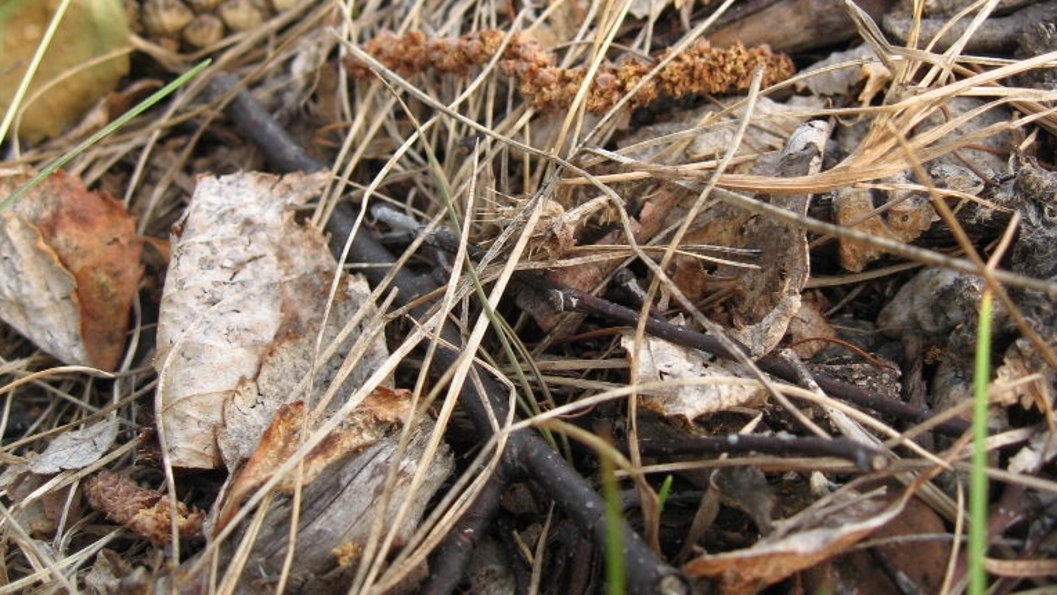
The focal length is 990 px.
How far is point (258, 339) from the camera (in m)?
0.14
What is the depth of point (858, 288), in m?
0.14
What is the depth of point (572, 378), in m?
0.14
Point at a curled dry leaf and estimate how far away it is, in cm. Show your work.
Location: (252, 317)
Opposite edges: (219, 464), (285, 176)
Size in the image = √((285 − 219)² + (464 − 176)²) = 295 px
True size ≈ 4.4 cm
Depth = focal length × true size / size in the image = 990 × 4.4 / 295 = 14.8 cm
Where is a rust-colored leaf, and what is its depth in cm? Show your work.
Location: (797, 541)
Opposite edges: (686, 572), (908, 494)
Size in the image = √((908 − 686)² + (572 − 494)²) = 235 px
True size ≈ 2.6 cm
Depth = focal length × true size / size in the image = 990 × 2.6 / 235 = 11.0 cm
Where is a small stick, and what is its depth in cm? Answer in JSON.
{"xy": [483, 390], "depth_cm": 13.1}
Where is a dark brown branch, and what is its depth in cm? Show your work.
Location: (731, 353)
Opposite edges: (523, 282), (967, 428)
Size in the image = √((967 − 523)² + (428 − 282)²) = 467 px
True size ≈ 6.0 cm
Depth = focal length × true size / size in the image = 990 × 6.0 / 467 = 12.7 cm
